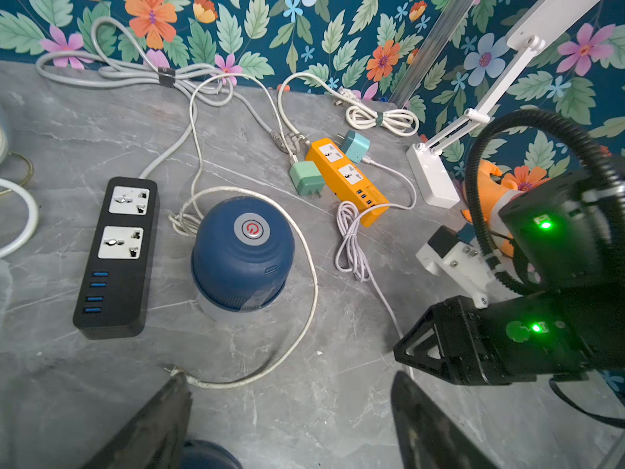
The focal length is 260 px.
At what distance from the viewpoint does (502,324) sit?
218 millimetres

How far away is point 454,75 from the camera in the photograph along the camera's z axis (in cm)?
63.1

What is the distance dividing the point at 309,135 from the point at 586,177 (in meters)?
0.401

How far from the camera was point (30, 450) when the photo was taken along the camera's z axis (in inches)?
6.86

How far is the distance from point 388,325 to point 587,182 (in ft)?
0.779

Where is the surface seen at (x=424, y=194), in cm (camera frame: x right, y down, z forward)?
(21.6, -7.2, 52.8)

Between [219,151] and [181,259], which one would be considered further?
[219,151]

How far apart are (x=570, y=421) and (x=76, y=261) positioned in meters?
0.633

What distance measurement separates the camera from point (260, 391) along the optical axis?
0.251 m

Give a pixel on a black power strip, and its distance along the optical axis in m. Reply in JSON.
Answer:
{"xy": [116, 255], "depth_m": 0.235}

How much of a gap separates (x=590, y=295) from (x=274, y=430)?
0.257m

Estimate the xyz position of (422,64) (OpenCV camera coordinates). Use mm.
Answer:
(263, -384, 654)

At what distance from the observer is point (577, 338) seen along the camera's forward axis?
18.2 centimetres

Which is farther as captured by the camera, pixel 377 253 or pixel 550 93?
pixel 550 93

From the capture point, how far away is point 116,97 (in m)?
0.374

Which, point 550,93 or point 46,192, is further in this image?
point 550,93

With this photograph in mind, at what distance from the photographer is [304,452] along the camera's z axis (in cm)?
24.0

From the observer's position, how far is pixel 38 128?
11.87 inches

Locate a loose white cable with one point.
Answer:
(315, 285)
